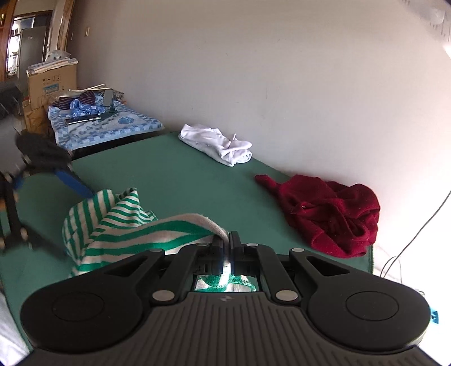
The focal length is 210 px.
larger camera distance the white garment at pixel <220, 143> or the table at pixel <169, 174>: the white garment
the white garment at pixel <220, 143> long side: 265 mm
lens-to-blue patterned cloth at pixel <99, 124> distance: 756 mm
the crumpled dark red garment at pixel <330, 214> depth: 462 mm
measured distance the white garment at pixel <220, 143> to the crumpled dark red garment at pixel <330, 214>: 406 mm
